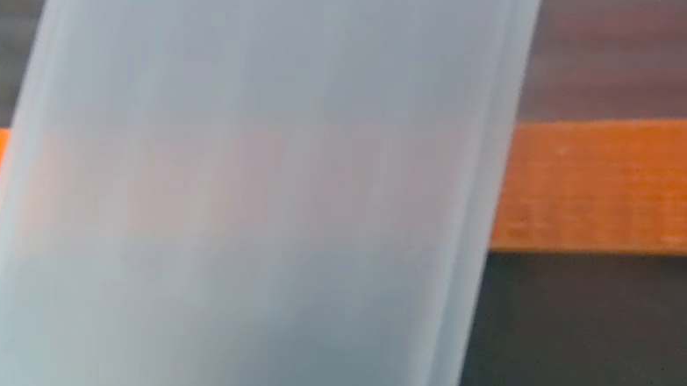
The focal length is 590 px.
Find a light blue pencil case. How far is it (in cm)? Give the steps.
Pixel: (245, 230)
Opposite edges: (19, 102), (493, 219)
Span in the image = √((493 - 19)² + (219 - 102)²) = 488 px
Actual span ≈ 8.0 cm
Depth = focal length · actual span / span in the image = 590 · 8.0 / 488 = 9.7 cm
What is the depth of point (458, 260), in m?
0.088
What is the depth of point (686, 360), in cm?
11.2
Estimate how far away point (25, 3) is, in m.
0.130
